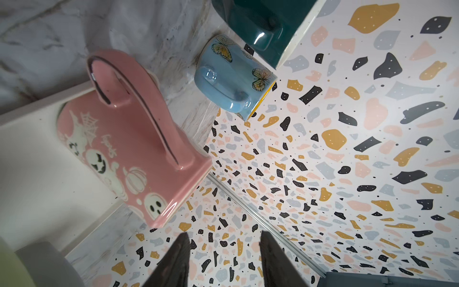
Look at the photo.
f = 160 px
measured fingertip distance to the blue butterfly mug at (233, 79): 0.21 m
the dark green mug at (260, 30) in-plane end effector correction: right: 0.03 m and up: 0.11 m
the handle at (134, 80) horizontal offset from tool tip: left: 0.06 m
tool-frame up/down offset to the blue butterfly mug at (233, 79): up: 0.07 m
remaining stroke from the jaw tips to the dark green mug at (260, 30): 0.10 m
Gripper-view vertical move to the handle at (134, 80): up
